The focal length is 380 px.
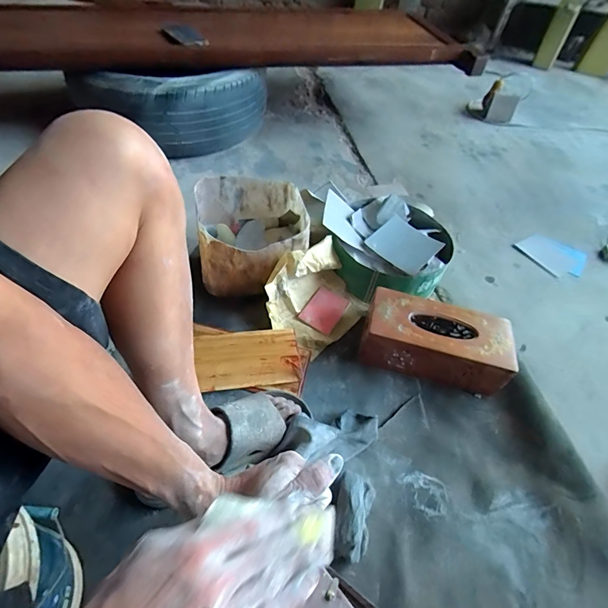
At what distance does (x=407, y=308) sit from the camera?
706 millimetres

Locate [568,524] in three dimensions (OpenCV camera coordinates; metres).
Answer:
(0.400, 0.333, 0.569)

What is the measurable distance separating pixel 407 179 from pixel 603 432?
2.616 feet

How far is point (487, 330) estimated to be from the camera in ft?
2.26

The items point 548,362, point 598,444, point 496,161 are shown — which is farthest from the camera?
point 496,161

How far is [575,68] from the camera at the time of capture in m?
2.06

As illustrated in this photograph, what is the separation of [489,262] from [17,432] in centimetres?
95.9

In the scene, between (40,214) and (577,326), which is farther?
(577,326)

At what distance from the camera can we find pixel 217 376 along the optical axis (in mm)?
670

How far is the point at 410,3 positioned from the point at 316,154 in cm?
165.5

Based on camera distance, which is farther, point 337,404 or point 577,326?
point 577,326

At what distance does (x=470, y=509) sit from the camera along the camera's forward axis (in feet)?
1.90

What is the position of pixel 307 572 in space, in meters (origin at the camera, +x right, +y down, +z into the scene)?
(0.003, 0.200, 0.281)

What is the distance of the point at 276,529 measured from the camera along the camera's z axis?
0.29 m

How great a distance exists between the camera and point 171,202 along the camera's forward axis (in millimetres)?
401

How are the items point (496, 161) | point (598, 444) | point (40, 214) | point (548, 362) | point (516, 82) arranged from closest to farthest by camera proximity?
point (40, 214)
point (598, 444)
point (548, 362)
point (496, 161)
point (516, 82)

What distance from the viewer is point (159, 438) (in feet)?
1.03

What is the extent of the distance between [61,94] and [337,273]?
1.17 metres

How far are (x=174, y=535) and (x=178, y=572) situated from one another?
0.03 m

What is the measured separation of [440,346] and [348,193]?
584 millimetres

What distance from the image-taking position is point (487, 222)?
104.7cm

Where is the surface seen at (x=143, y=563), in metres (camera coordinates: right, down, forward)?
(-0.104, 0.168, 0.244)
